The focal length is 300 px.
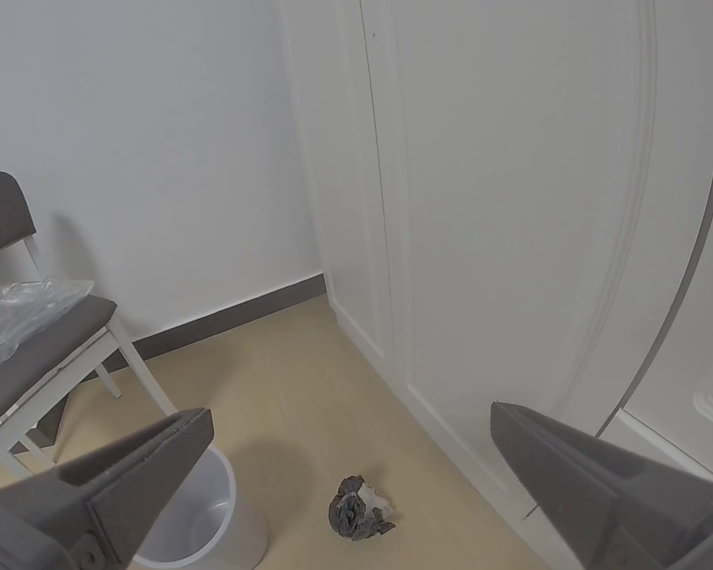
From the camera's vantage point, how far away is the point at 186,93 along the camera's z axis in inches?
27.24

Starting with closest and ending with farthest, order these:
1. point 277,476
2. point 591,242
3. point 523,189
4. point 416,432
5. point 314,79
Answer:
point 591,242
point 523,189
point 314,79
point 277,476
point 416,432

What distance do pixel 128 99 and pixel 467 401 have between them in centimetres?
109.2

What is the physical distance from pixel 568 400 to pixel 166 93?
1.090 meters

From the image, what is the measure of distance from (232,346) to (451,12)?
1078mm

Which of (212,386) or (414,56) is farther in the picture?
(212,386)

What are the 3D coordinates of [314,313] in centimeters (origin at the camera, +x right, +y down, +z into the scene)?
(-16.0, 10.8, 114.2)

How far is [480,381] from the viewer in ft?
1.335

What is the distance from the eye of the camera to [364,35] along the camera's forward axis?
33.9 centimetres

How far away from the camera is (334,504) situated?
18.02 inches

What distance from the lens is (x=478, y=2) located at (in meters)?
0.189

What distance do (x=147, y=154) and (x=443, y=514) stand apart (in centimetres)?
117.0

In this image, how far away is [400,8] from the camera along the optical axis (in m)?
0.264

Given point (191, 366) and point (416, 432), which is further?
point (191, 366)

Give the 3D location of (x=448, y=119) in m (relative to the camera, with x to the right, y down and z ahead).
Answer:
(0.101, -0.176, 0.288)

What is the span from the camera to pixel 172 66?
2.089 feet

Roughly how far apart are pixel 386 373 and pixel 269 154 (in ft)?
2.464

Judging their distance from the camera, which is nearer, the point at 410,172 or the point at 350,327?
the point at 410,172

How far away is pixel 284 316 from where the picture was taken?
1.142 metres

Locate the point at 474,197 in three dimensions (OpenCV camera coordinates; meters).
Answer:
(0.127, -0.093, 0.304)

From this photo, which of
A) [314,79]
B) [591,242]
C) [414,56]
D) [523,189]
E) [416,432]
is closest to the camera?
[591,242]

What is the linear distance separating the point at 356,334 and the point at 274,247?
0.438 metres

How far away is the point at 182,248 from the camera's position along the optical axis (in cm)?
88.8
